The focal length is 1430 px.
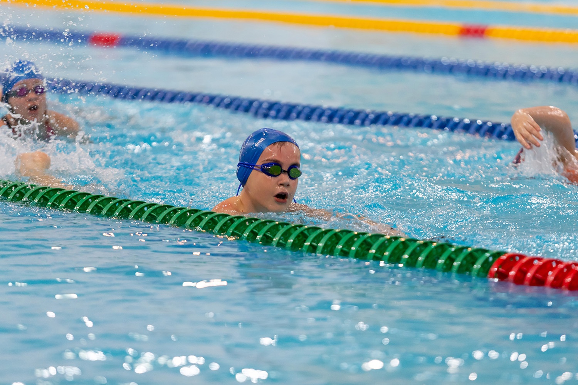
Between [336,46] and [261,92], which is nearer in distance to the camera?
[261,92]

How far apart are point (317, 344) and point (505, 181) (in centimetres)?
434

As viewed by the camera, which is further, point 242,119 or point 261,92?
point 261,92

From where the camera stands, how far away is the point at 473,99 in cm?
1312

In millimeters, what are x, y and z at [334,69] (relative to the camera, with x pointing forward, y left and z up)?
(16062, -514, 1385)

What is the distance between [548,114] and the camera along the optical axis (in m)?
7.55

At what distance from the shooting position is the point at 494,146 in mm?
9797

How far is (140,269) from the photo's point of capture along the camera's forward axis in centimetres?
505

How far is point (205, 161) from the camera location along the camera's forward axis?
910 centimetres

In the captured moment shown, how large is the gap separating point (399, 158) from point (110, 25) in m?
12.8

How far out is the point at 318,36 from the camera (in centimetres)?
2047

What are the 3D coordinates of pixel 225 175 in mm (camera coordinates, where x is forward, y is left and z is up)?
(8516, 376, 100)

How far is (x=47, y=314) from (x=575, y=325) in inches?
62.6

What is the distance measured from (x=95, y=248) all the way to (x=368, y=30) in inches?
659

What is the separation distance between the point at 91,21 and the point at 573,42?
7459mm

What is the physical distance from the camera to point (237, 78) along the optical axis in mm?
15023

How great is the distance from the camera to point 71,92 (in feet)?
42.0

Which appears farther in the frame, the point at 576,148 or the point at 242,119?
the point at 242,119

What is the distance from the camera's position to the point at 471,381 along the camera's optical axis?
11.9 feet

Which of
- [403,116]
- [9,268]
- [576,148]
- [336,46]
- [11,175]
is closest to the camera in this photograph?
[9,268]

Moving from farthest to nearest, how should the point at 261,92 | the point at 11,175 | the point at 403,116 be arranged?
1. the point at 261,92
2. the point at 403,116
3. the point at 11,175

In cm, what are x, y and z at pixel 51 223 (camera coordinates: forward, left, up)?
(607, 101, -13)

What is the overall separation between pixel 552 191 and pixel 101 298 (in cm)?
366
